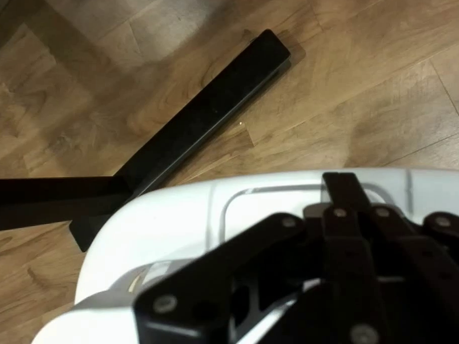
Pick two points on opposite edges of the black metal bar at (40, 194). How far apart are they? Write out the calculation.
Real size ≈ 8.5 cm
Endpoints: (40, 178), (41, 224)
Size in the image = √((41 − 40)² + (224 − 178)²) = 46 px
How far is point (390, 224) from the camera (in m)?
0.12
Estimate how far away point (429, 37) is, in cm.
71.3
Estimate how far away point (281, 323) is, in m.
0.08
